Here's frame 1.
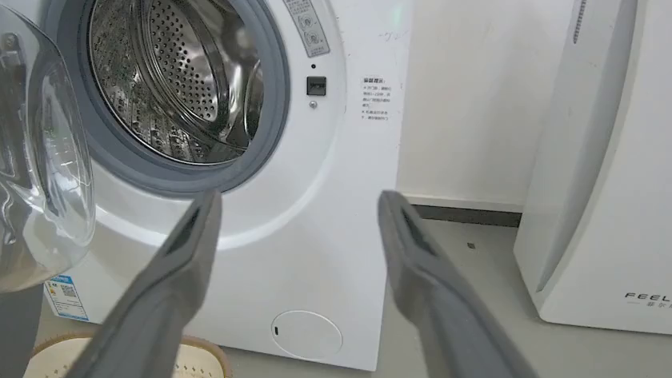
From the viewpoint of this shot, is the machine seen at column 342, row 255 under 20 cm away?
No.

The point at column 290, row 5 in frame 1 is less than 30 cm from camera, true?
No.

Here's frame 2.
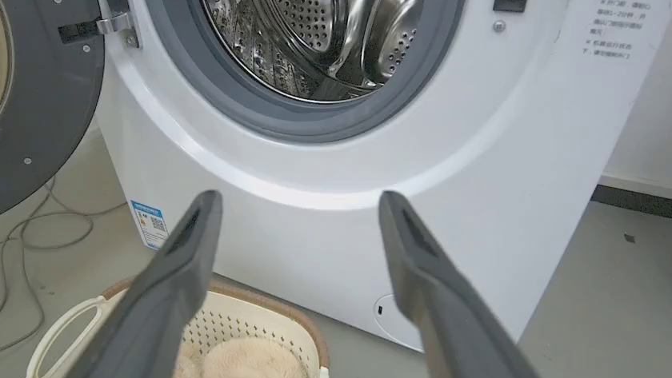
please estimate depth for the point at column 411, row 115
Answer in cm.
38.6

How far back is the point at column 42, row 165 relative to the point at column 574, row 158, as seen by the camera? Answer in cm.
10.4

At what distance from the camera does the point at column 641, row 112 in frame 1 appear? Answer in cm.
55.0

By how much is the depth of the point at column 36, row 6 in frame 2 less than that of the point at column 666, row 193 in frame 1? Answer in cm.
23.8

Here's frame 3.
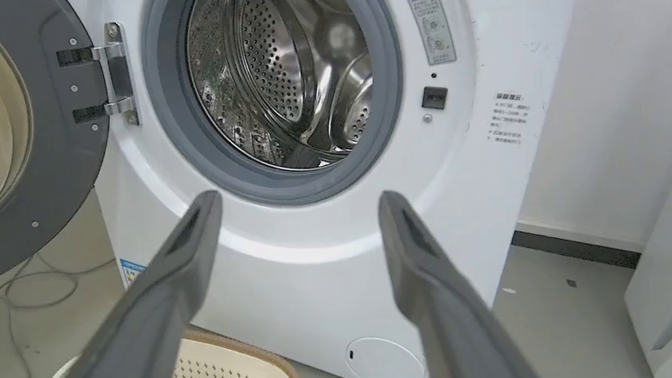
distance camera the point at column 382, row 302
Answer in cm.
52.8

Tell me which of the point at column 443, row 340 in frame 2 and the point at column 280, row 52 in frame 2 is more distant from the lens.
point at column 280, row 52 in frame 2

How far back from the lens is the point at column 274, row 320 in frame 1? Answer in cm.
61.6

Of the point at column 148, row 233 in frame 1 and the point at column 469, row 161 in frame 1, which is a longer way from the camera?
point at column 469, row 161 in frame 1

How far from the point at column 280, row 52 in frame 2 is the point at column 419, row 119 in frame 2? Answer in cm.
44.4

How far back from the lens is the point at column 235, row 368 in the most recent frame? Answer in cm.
53.2

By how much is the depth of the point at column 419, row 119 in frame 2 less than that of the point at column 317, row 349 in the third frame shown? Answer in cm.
22.9

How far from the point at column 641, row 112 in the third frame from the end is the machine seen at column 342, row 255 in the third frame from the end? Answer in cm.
43.8

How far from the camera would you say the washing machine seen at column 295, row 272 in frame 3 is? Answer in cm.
55.2

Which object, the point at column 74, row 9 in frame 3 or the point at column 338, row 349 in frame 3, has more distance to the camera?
point at column 338, row 349 in frame 3

